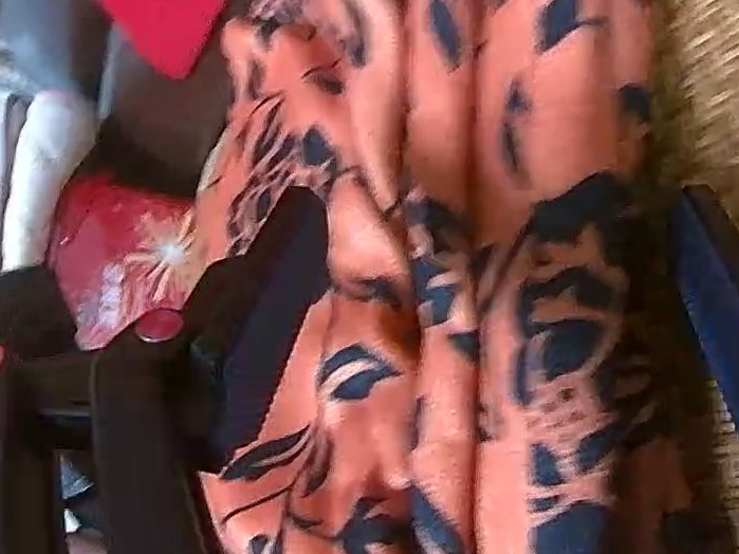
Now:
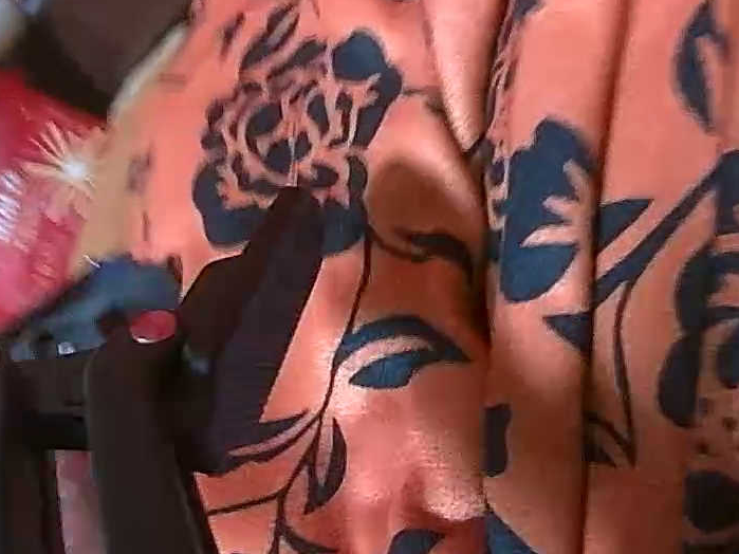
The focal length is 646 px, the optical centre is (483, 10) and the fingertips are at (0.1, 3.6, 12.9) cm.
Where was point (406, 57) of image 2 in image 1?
[342, 143]
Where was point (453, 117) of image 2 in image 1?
[373, 187]
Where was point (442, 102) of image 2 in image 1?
[365, 176]
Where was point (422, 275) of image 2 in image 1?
[368, 311]
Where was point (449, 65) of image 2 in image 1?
[367, 146]
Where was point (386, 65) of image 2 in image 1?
[331, 151]
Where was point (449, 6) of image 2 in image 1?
[363, 97]
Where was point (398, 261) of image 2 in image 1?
[351, 302]
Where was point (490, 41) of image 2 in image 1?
[398, 119]
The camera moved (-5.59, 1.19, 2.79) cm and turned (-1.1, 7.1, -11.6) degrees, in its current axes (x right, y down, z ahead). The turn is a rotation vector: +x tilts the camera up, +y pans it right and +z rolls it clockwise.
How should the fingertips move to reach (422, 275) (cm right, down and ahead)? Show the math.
In image 1: (368, 311)
Lens distortion: too large to triangulate
Depth ≈ 11.5 cm
Right of the camera ≈ -1.2 cm
Down from the camera ≈ 5.0 cm
Offset = (right, down, depth) - fingertips = (-1.2, 5.0, 11.5) - (0.1, 3.6, 12.9) = (-1.3, 1.4, -1.4) cm
Between the fingers? yes
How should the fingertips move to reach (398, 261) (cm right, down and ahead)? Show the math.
In image 1: (351, 302)
Lens distortion: too large to triangulate
Depth ≈ 11.7 cm
Right of the camera ≈ -1.6 cm
Down from the camera ≈ 4.8 cm
Offset = (right, down, depth) - fingertips = (-1.6, 4.8, 11.7) - (0.1, 3.6, 12.9) = (-1.7, 1.2, -1.2) cm
Between the fingers? yes
